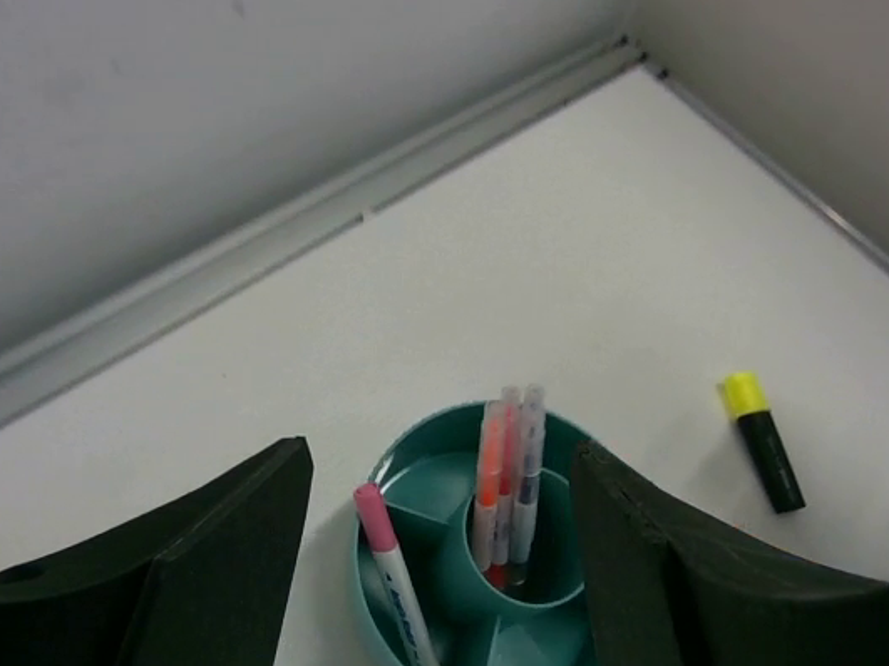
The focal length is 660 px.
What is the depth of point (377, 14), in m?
0.450
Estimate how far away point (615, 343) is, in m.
0.495
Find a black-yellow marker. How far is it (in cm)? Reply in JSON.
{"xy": [760, 440], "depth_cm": 46.9}
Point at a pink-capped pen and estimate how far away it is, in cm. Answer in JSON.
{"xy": [395, 588], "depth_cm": 29.6}
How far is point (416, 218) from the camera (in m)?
0.506
